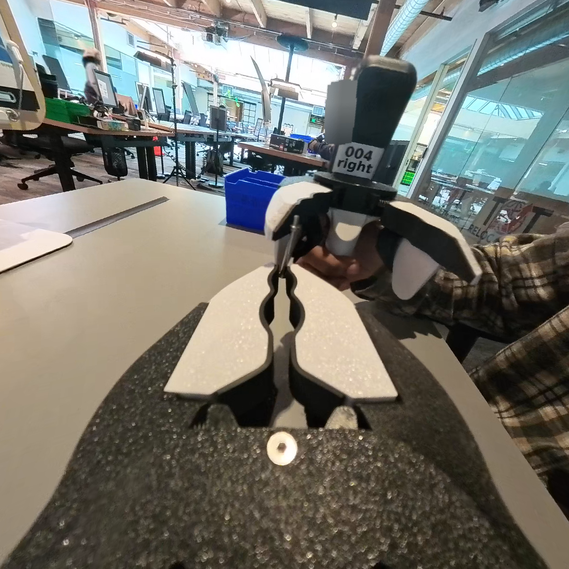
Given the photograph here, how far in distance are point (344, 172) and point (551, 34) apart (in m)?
3.64

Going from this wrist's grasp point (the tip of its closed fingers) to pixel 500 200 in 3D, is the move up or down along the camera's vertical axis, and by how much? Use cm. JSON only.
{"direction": "up", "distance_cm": 82.0}

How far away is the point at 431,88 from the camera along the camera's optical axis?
3.98 metres

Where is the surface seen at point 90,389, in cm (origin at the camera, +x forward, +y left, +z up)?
(19.0, 15.4, -8.4)

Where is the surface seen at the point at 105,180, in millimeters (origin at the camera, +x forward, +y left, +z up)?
(3105, 2334, 1351)

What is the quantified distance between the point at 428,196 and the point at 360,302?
158.92 inches

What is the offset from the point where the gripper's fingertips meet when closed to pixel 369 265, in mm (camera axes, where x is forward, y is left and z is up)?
(95, -86, 10)

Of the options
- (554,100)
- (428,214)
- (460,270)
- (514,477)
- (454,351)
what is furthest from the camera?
(554,100)

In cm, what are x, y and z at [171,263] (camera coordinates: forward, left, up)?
(37.0, 17.6, 3.2)

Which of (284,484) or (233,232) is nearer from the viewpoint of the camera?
(284,484)

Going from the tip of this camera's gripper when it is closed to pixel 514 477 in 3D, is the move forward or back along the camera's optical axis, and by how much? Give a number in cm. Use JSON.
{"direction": "forward", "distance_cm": 5.1}

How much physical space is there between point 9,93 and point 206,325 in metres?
0.44

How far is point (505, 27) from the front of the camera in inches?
104.19

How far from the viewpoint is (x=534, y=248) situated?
0.31m

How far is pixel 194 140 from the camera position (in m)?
3.31

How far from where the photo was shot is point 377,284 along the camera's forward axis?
291mm

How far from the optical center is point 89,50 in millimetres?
2645

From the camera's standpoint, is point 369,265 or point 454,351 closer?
point 369,265

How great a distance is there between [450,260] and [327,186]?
10.7 centimetres

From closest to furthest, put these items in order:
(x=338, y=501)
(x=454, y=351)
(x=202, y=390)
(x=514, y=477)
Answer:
(x=338, y=501)
(x=202, y=390)
(x=514, y=477)
(x=454, y=351)

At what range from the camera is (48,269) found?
0.991ft

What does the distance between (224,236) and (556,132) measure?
2.93 meters

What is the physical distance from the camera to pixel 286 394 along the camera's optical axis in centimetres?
21.9

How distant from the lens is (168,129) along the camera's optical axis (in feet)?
9.16

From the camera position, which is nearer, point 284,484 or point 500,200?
point 284,484

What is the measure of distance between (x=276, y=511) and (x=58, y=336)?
0.916ft

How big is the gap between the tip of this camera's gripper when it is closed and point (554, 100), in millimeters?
3262
